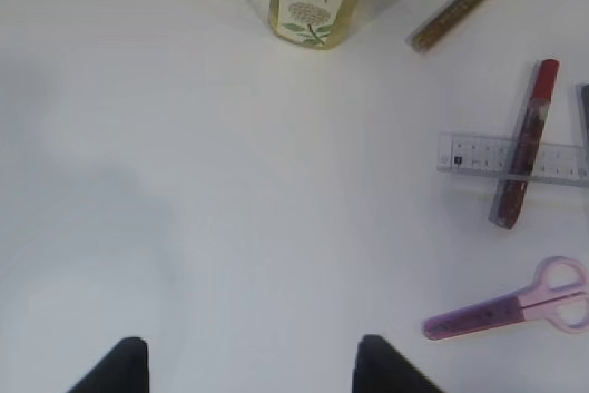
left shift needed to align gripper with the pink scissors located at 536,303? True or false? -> False.
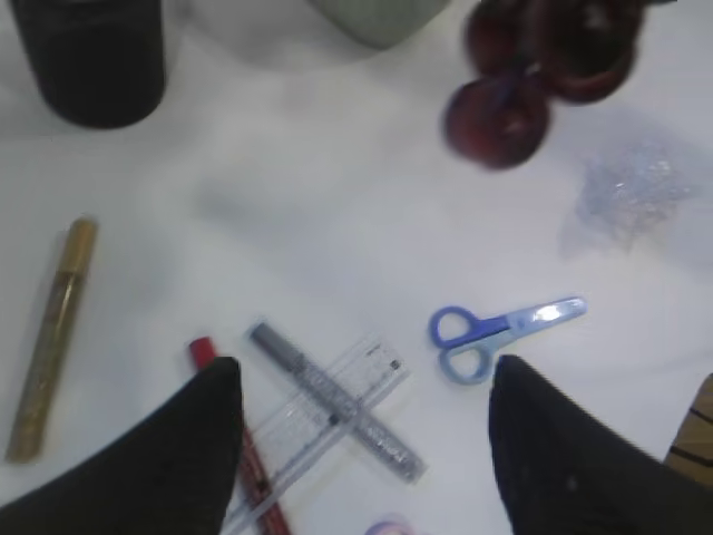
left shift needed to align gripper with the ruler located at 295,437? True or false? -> True.
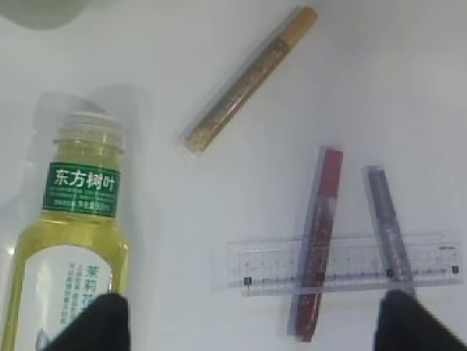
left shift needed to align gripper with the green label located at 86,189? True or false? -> True.
